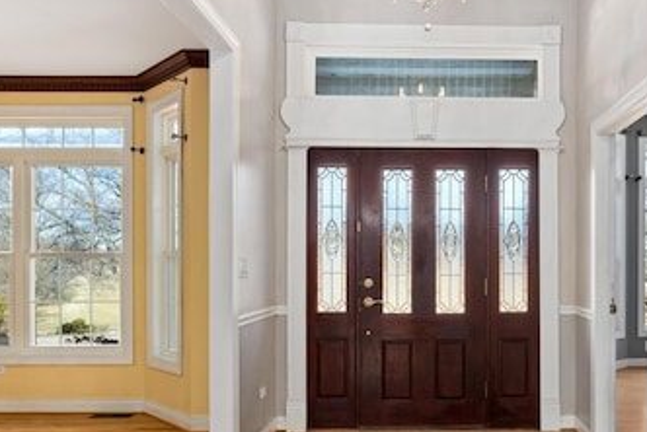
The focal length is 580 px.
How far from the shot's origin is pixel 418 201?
14.6 feet

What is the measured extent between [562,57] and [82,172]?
14.0 feet

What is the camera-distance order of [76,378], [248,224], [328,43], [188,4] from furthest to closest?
[76,378], [328,43], [248,224], [188,4]

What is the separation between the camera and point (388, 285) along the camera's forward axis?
4.43m

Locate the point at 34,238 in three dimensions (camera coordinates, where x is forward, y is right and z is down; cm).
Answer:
(582, -255, 24)

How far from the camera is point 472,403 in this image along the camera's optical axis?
4.27 m

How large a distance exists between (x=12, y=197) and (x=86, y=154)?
798 millimetres

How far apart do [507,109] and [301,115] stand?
5.12 ft

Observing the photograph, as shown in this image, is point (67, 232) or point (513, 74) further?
point (67, 232)

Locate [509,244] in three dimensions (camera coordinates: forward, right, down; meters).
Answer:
(4.33, 1.45, 0.22)

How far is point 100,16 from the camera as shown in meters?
4.43

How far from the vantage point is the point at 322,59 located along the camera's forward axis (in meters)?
4.74

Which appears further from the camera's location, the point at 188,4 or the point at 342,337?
the point at 342,337

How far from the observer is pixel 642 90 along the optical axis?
2970 mm

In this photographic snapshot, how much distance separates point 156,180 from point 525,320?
3.36 meters

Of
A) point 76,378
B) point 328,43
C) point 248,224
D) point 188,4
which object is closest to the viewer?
point 188,4

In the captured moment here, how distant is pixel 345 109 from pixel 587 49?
182cm

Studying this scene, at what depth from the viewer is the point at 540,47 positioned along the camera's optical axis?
4.41 m

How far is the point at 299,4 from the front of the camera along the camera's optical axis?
472 cm

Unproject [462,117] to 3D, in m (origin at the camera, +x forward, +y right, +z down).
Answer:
(4.39, 1.07, -0.74)

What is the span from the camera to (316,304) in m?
4.51

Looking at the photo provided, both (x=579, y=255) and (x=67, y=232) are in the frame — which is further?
(x=67, y=232)

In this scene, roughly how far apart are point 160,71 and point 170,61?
0.63 ft
